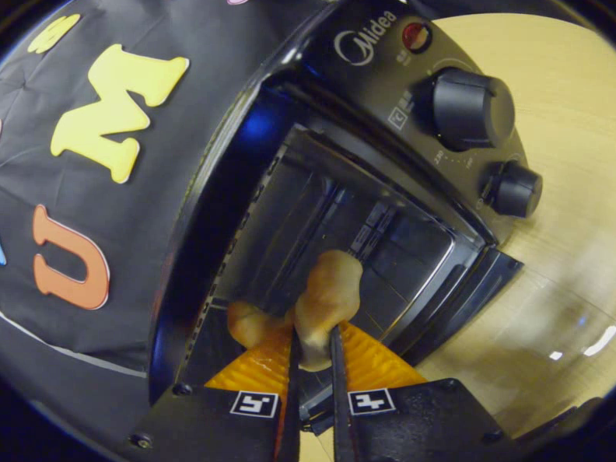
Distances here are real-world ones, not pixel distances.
<question>Work out how far pixel (181,141) is from pixel (156,192).</question>
<answer>0.147 m</answer>
<question>What distance separates pixel (156,192) from the camera?</question>
<answer>0.504 m</answer>
<question>What distance is pixel (181,141) from the camera at?</question>
<answer>0.482 m</answer>
<question>ok so pixel (474,100) and pixel (156,211), which one is further away from the camera in this shot</question>
<answer>pixel (156,211)</answer>
<question>Pixel (438,194) or pixel (223,75), which one's closer?</question>
<answer>pixel (438,194)</answer>
<question>What's the z-distance of pixel (97,234) from the camera?</question>
<answer>0.460 m</answer>
<question>Distance from pixel (97,234) to pixel (156,211)?</question>
<answer>0.190 m</answer>
